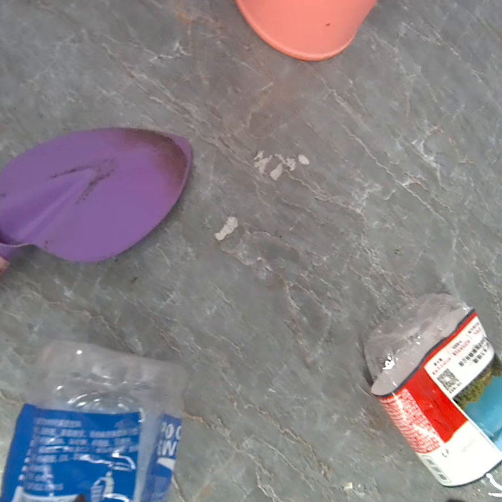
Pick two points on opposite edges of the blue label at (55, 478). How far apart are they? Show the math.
Real size ~ 4.7 cm
Opposite edges: (4, 473), (135, 488)
Size in the image = sqrt((135 - 4)**2 + (488 - 473)**2) = 132 px
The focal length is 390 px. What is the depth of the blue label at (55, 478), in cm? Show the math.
Depth = focal length * real size / size in the image = 390 * 4.7 / 132 = 13.9 cm
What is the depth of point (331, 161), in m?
0.26
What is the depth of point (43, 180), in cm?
18.0
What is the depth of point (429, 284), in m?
0.27
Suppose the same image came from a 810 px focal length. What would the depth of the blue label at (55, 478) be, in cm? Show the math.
Depth = focal length * real size / size in the image = 810 * 4.7 / 132 = 28.8 cm
